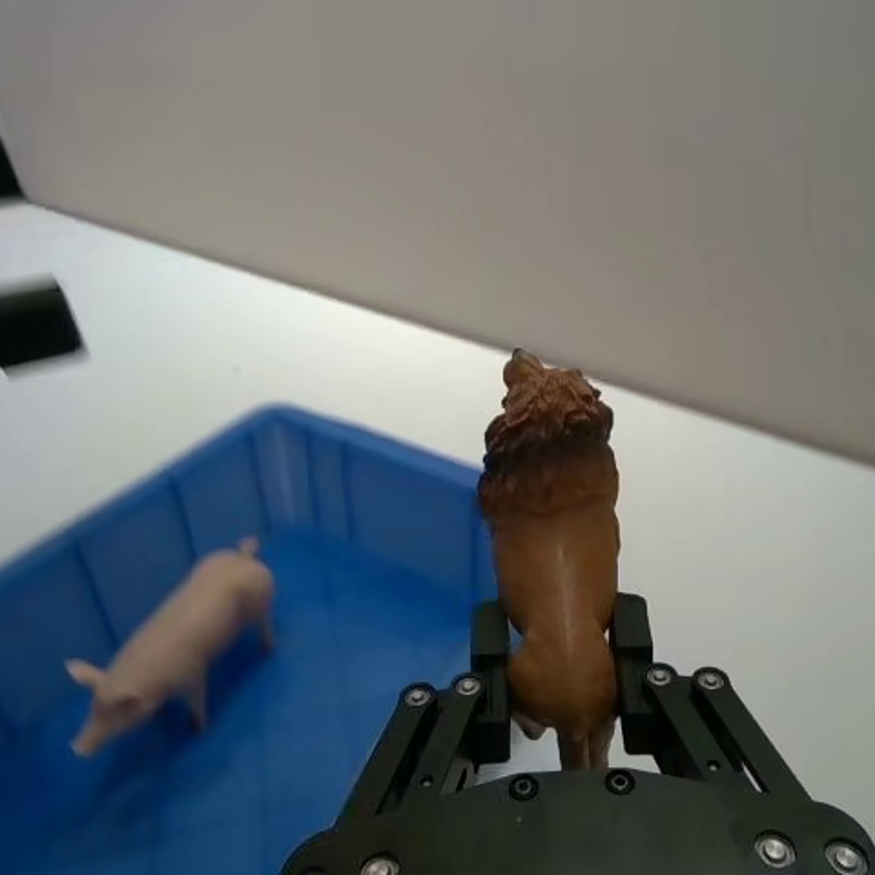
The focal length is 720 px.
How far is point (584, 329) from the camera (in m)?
0.555
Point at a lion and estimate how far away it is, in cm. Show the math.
Pixel: (545, 529)
Opposite edges: (548, 367), (548, 728)
Size in pixels = 728 - 367 = 361 px
Real size ~ 8.0 cm
Distance = focal length * real size / size in pixels = 720 * 8.0 / 361 = 16.0 cm
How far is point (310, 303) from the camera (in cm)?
63.4
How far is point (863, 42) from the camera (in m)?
0.388
